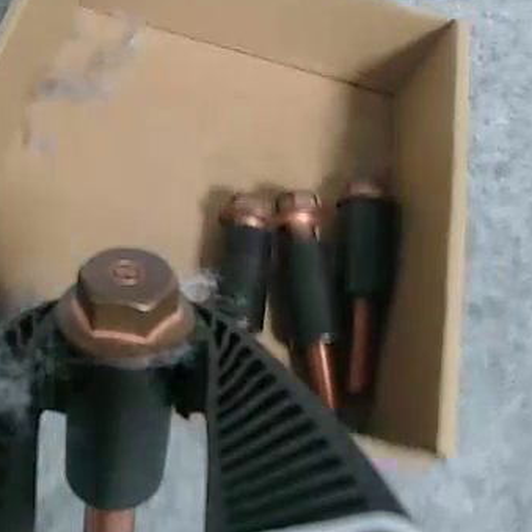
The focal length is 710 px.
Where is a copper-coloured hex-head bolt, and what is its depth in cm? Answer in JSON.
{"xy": [126, 308], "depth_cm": 10.6}
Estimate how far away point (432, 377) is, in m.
0.196
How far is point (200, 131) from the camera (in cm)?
27.7
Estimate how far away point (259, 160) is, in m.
0.274
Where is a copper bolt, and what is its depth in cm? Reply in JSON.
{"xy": [109, 528], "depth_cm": 12.2}
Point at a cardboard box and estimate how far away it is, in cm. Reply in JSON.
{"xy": [248, 76], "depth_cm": 29.4}
